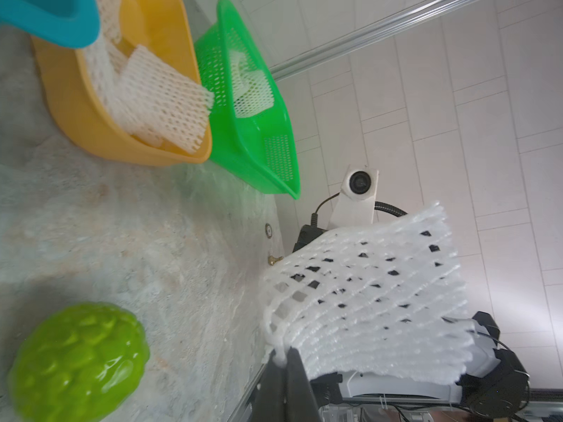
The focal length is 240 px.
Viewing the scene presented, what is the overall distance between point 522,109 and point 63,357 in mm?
926

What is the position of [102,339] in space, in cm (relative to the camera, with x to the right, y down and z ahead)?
(-11.7, 7.9, 15.2)

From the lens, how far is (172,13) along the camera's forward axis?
1.067 feet

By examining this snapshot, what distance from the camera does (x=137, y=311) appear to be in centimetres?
24.3

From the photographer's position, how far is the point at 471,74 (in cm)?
63.0

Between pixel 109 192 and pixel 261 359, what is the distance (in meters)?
0.395

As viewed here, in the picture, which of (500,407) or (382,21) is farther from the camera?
(382,21)

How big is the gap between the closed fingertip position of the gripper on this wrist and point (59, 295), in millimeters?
200

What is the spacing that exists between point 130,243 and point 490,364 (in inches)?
18.79

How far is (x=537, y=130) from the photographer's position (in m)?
0.588

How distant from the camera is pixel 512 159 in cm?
60.6

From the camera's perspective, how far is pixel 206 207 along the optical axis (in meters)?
0.391

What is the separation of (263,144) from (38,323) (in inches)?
23.17

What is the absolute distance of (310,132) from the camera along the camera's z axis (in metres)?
0.771

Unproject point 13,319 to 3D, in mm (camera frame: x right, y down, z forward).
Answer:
(-183, 69, 160)

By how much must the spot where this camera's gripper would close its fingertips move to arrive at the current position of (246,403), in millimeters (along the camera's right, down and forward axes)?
(-60, 251, 294)

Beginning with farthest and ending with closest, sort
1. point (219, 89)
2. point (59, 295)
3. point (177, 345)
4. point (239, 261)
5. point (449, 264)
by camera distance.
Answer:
point (239, 261), point (219, 89), point (177, 345), point (59, 295), point (449, 264)

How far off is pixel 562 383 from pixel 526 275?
27.0 centimetres

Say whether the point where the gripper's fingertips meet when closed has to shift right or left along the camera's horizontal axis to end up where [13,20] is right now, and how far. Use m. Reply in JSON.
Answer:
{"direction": "left", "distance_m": 0.117}

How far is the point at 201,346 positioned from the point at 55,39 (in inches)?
12.64

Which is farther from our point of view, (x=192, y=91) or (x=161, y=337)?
(x=192, y=91)

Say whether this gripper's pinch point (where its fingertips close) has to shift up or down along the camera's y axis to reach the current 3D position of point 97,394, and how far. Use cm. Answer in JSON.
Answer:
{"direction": "down", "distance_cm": 5.2}

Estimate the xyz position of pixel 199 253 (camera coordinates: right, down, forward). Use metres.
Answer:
(-0.123, 0.060, 0.353)

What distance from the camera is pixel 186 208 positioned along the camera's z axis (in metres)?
0.345

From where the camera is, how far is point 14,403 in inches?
5.92

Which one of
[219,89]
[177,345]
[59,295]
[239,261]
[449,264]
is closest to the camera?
[449,264]

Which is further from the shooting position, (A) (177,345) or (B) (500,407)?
(B) (500,407)
